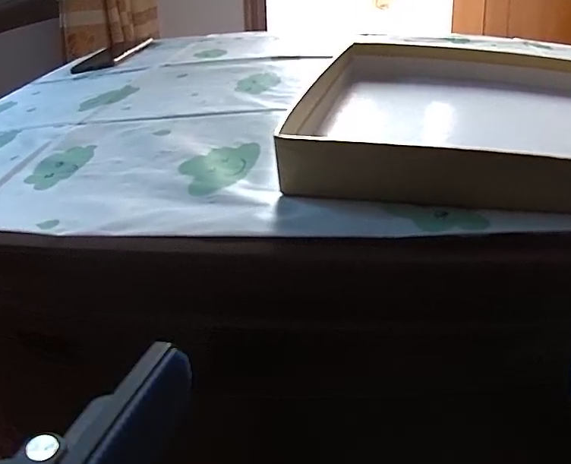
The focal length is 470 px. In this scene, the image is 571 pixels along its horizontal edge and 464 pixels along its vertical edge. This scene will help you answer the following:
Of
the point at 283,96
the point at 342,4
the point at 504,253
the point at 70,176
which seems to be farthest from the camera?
the point at 342,4

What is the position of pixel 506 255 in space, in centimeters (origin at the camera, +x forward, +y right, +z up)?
(17.3, 8.9, -1.0)

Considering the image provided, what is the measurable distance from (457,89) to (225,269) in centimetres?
28.5

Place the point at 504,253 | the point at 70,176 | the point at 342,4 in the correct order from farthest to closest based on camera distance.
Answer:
the point at 342,4 > the point at 70,176 > the point at 504,253

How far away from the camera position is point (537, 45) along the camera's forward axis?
0.583 metres

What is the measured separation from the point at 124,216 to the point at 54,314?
0.068m

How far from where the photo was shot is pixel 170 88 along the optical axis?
1.354 ft

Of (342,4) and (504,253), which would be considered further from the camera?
(342,4)

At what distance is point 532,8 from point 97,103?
4.014ft

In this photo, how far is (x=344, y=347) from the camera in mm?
199

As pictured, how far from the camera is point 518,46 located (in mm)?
558

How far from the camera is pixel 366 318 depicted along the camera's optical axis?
0.194 meters

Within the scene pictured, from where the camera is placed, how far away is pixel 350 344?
0.650 ft

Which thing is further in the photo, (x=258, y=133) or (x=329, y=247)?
(x=258, y=133)

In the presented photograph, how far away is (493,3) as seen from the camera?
1.219 meters

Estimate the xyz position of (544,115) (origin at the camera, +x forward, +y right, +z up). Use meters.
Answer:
(0.316, 0.202, 0.093)

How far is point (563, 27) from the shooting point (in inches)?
39.25

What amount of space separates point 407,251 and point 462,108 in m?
0.202

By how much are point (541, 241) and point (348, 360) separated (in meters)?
0.099

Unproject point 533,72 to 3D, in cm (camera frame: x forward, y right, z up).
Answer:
(37.3, 22.9, 15.3)

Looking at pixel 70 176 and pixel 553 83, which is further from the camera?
pixel 553 83

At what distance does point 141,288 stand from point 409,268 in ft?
0.388

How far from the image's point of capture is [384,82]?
38.9 cm
